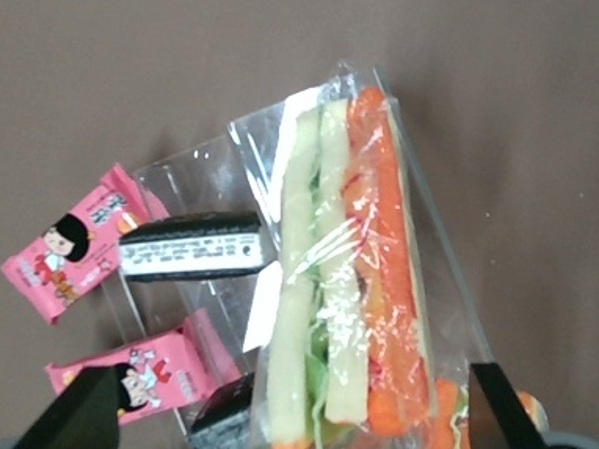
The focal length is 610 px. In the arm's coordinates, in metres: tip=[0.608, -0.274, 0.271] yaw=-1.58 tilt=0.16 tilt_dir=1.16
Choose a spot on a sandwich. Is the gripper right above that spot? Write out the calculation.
Sandwich: at (348, 273)
Going straight down, the gripper lands at: (328, 314)
Offset right in the image ≈ 0.005 m
Offset up in the image ≈ 0.010 m
Image right, in the arm's axes = (cos(yaw), sin(yaw)) = (cos(-1.58), sin(-1.58)) = (-0.009, -1.000)
Image up, in the arm's axes = (-sin(yaw), cos(yaw)) = (1.000, -0.009)
Move = offset right × image right + offset up × image up = 0.005 × (-0.009, -1.000) + 0.010 × (1.000, -0.009) = (0.010, -0.005) m
Target = tip + move = (0.608, -0.274) + (0.010, -0.005) = (0.618, -0.279) m
Distance to move = √(0.010² + (-0.005)²) = 0.011 m
Lined up (within 0.02 m)? 0.011 < 0.02, so yes
